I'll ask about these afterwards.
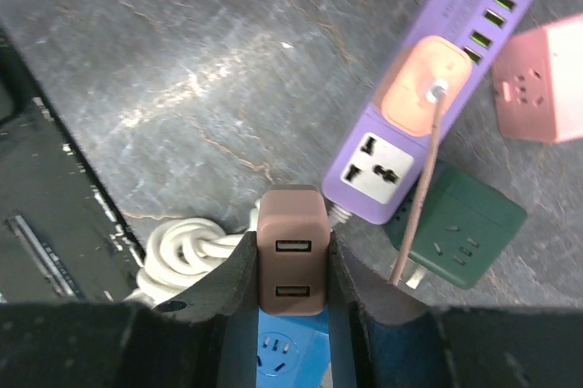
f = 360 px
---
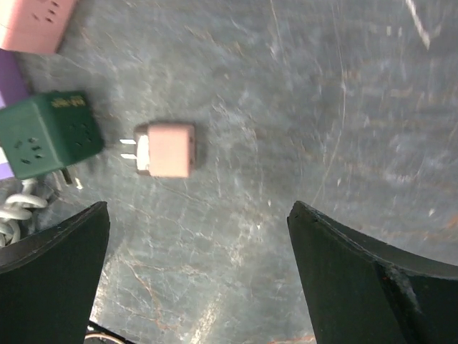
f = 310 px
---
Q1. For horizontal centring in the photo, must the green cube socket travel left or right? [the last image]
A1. Right.

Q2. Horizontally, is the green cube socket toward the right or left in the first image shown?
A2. Right.

